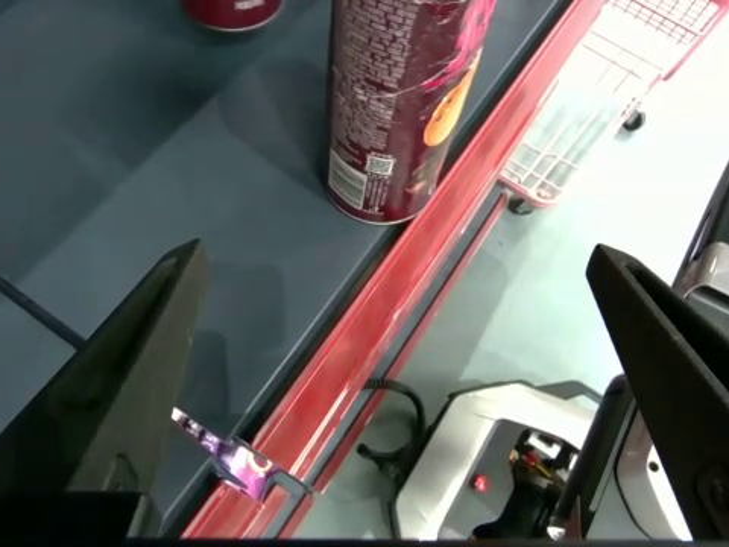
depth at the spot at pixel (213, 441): 9.0 inches.
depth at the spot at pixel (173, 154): 11.4 inches.
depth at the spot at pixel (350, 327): 10.5 inches.
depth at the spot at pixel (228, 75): 12.4 inches.
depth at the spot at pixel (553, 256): 52.1 inches.
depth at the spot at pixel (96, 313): 9.8 inches.
